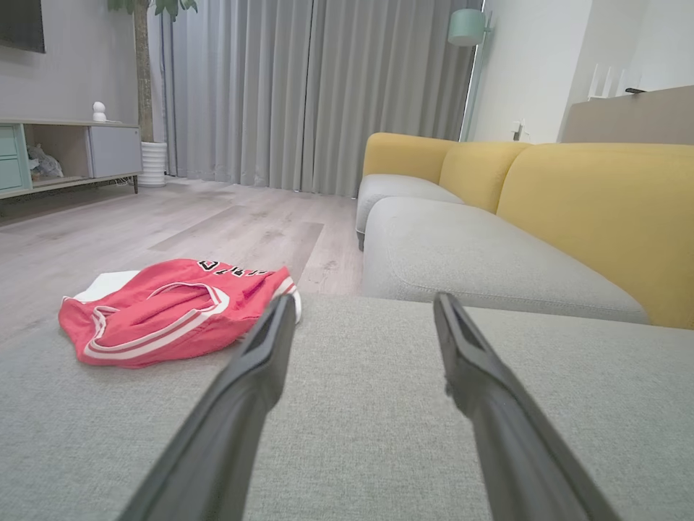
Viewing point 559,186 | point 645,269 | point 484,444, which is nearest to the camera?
point 484,444

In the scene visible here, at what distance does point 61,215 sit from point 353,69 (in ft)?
8.833

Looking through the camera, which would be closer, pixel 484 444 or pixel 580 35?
pixel 484 444

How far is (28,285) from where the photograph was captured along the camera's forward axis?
120.7 centimetres

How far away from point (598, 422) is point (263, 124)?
12.444 ft

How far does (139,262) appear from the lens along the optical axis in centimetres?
149.9

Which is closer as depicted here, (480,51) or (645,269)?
(645,269)

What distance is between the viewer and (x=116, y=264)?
4.754ft

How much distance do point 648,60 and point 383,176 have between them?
4.932 feet

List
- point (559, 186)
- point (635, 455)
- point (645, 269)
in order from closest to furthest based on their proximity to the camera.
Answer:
point (635, 455) → point (645, 269) → point (559, 186)

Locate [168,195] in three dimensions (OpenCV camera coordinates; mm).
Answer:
(-1395, -513, 2842)

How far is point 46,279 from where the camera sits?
1264 mm

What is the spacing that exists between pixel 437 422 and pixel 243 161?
3804 millimetres

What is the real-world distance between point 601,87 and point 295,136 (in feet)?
8.750

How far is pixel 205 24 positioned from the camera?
3.367m

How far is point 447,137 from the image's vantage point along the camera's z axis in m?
3.592

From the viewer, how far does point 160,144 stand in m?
3.003

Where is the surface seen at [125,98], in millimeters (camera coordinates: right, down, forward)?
(-1823, -1339, 2988)

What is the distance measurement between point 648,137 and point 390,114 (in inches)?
103.96

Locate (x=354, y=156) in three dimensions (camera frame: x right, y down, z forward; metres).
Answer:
(0.082, -1.061, 3.668)

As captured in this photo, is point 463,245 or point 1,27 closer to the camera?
point 463,245

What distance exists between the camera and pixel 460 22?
283.5cm

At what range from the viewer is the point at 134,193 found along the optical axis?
2736mm
